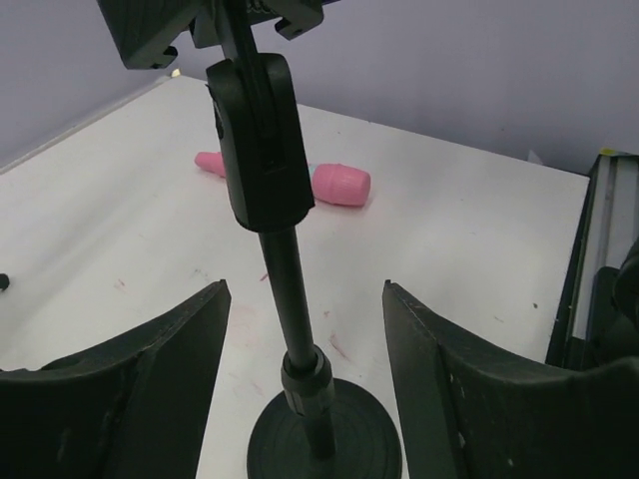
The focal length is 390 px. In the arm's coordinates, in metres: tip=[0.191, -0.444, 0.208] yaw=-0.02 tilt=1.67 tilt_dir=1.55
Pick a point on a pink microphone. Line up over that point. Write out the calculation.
Pink microphone: at (342, 185)
Spot straight below the gripper: (305, 293)
Offset right in the image ~ 0.023 m
Offset up in the image ~ 0.263 m
Image right, in the arm's axes = (cos(yaw), sin(yaw)) = (cos(-0.02), sin(-0.02)) = (1.000, -0.020)
Image up, in the arm's axes = (-sin(yaw), cos(yaw)) = (0.020, 1.000)
Move = offset right * image right + offset up * image up = 0.023 * (1.000, -0.020) + 0.263 * (0.020, 1.000) = (0.028, 0.263) m
New position = tip + move = (0.191, -0.444) + (0.028, 0.263) = (0.219, -0.181) m
Length of the move = sqrt(0.028**2 + 0.263**2) = 0.264 m
Lined up before the move (within 0.02 m)? 0.264 >= 0.02, so no
